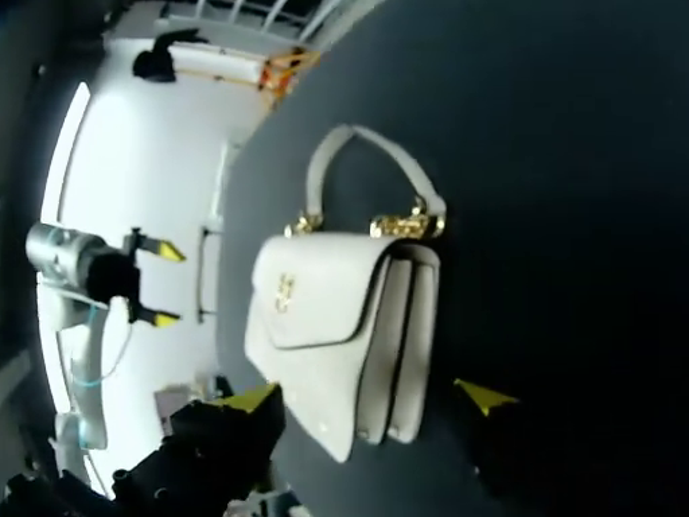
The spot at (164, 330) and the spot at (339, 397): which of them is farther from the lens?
spot at (164, 330)
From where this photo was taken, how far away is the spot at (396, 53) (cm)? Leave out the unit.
21.6
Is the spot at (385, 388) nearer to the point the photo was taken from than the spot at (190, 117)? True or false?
true
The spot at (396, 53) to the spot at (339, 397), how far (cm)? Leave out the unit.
28.3
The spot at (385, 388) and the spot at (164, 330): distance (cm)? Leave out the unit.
294.9
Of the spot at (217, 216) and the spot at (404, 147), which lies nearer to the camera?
spot at (404, 147)
